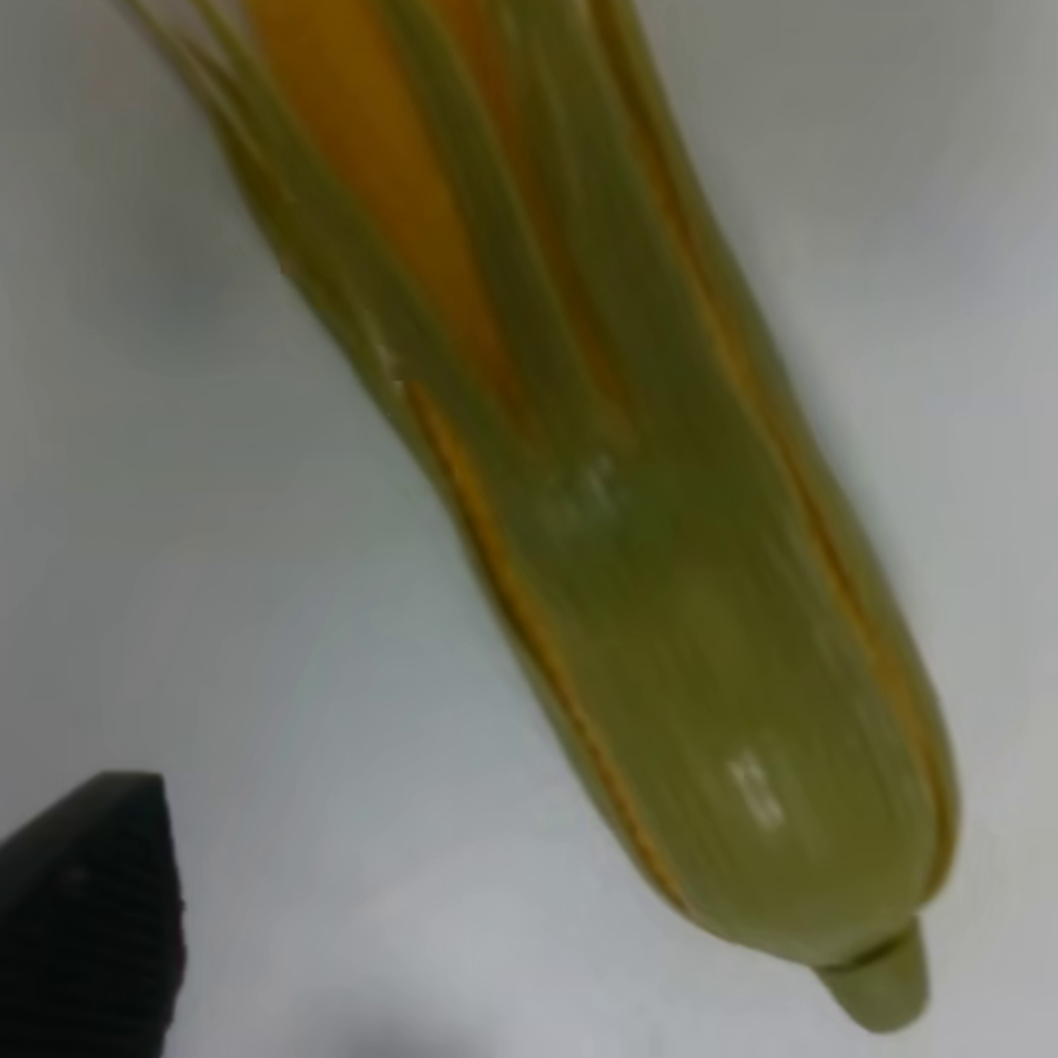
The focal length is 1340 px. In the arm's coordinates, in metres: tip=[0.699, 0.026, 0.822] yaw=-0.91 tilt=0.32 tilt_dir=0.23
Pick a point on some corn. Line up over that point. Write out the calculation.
Corn: pixel (660, 569)
Spot straight below the gripper: (618, 745)
Error right in the picture ≈ 0.004 m
Error up in the picture ≈ 0.022 m
Picture right, in the arm's axes = (cos(yaw), sin(yaw)) = (cos(-0.91), sin(-0.91)) = (0.614, -0.790)
Picture up, in the arm's axes = (-sin(yaw), cos(yaw)) = (0.790, 0.614)
Move = error right × picture right + error up × picture up = 0.004 × (0.614, -0.790) + 0.022 × (0.790, 0.614) = (0.020, 0.010) m
Goal = tip + move = (0.699, 0.026) + (0.020, 0.010) = (0.719, 0.036) m
Distance to move = √(0.020² + 0.010²) = 0.022 m
Lined up already (within 0.02 m)? 0.022 ≥ 0.02, so no
